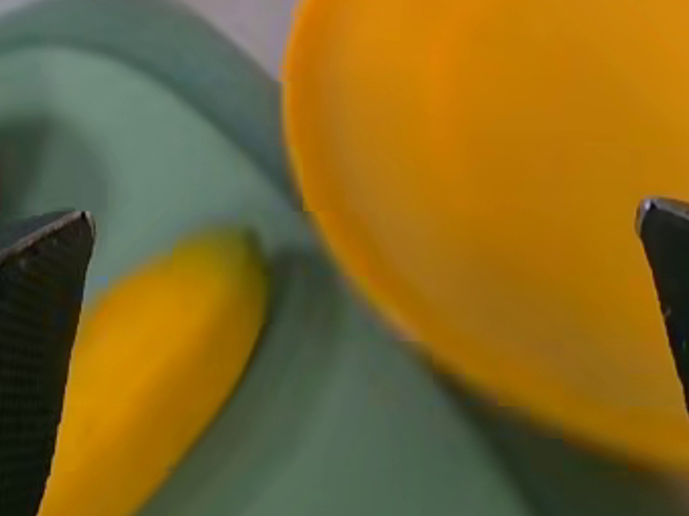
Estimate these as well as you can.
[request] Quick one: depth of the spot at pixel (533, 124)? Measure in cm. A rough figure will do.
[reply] 19 centimetres
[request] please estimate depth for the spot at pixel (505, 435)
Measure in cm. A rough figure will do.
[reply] 16 centimetres
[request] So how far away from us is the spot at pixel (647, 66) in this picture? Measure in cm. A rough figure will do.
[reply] 19 centimetres
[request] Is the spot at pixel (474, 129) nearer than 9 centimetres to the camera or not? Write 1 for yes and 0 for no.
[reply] 0
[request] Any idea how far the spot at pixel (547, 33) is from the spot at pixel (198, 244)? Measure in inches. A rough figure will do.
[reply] 4 inches
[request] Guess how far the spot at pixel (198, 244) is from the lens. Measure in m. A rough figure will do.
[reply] 0.17 metres
